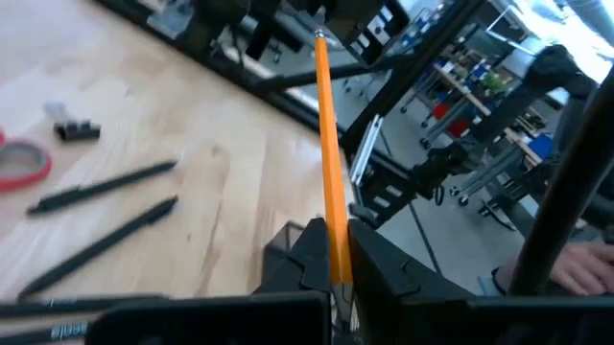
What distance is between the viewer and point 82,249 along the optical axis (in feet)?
0.777

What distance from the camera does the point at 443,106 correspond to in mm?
5016

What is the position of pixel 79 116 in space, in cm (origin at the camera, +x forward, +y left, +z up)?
(32.3, 24.2, 6.2)

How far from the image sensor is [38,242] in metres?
0.223

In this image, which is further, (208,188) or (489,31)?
(489,31)

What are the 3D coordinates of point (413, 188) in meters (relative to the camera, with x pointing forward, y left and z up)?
(0.758, -0.255, -0.031)

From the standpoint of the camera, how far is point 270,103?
2.024 ft

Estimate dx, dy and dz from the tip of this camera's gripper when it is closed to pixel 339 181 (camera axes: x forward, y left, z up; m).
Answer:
(0.003, -0.001, 0.017)

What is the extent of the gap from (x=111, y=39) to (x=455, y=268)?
2827 mm

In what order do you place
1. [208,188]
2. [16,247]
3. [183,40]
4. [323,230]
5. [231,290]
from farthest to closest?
1. [183,40]
2. [208,188]
3. [231,290]
4. [16,247]
5. [323,230]

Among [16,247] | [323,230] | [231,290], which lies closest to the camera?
[323,230]

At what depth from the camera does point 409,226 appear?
266.9 cm

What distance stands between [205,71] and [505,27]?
19.151 feet

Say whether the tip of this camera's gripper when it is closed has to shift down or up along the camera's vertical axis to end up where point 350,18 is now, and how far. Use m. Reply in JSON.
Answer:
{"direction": "up", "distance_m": 0.137}

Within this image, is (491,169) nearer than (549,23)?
Yes

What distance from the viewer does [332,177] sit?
4.45 inches

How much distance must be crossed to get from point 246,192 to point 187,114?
0.148 metres

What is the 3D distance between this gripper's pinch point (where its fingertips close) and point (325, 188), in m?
0.015

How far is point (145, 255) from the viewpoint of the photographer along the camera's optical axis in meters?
0.264

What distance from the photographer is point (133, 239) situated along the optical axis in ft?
0.879

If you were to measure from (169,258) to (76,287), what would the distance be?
0.232ft

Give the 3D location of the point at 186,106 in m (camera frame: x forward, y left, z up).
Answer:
(0.450, 0.179, 0.100)

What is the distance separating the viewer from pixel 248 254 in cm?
33.3

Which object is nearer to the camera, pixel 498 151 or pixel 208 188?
pixel 208 188

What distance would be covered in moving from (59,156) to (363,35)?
294mm

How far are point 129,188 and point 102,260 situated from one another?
0.266 feet

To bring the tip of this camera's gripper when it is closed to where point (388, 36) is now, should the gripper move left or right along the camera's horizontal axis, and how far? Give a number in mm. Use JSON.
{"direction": "right", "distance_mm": 60}
